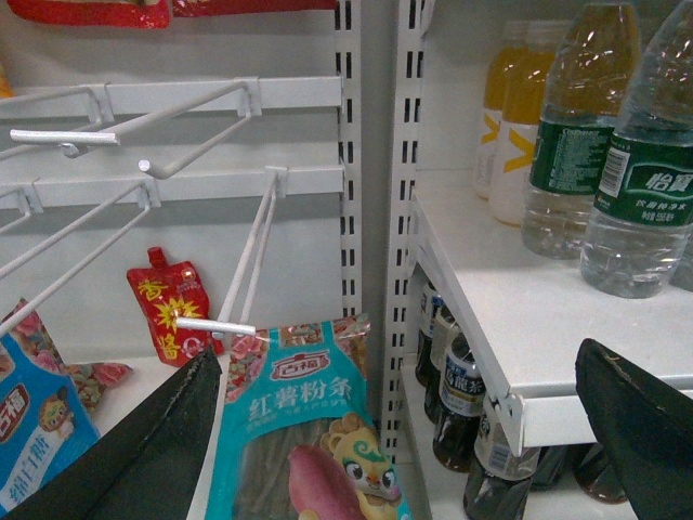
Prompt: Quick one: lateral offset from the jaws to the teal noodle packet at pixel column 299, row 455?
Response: 6.6 cm left

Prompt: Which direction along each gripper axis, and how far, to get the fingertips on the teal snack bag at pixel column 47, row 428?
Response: 27.6 cm left, 23.8 cm down and 18.0 cm forward

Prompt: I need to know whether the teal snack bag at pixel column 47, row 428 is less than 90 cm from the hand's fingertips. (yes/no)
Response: yes

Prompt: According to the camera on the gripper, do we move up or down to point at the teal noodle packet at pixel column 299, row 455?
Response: down

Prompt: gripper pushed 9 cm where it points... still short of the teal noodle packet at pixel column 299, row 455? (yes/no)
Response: yes

